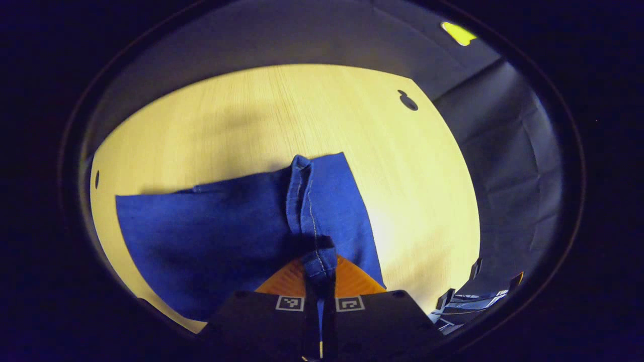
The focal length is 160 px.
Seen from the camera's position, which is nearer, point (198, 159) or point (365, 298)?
point (365, 298)

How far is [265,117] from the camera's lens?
0.660ft

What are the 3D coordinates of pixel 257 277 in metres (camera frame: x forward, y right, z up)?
(0.136, -0.068, -0.114)

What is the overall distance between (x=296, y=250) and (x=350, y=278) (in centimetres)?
7.5

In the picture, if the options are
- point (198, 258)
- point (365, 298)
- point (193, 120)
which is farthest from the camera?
point (193, 120)

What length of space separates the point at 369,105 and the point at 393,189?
17.9 centimetres

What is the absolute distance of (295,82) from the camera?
227 mm

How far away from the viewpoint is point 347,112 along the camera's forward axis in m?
0.24

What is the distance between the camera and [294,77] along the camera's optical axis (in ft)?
0.75

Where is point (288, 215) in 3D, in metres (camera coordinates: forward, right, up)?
(0.164, -0.034, -0.038)

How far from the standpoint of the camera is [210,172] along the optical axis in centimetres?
16.4

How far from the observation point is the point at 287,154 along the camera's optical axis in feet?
0.63

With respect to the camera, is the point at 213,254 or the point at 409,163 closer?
the point at 213,254

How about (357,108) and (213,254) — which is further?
(357,108)

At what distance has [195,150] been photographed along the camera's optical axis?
166mm

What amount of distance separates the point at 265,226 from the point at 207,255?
0.08 metres

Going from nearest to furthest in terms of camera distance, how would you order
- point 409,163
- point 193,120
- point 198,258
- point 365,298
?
point 365,298, point 198,258, point 193,120, point 409,163

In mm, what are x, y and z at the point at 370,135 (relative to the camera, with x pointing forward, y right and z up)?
(235, 77, 87)

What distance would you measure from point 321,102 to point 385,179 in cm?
16.9

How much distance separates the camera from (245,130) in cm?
19.0

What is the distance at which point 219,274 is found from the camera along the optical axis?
0.12 metres

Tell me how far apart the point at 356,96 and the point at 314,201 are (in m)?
0.23

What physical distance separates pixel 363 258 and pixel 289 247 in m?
0.09
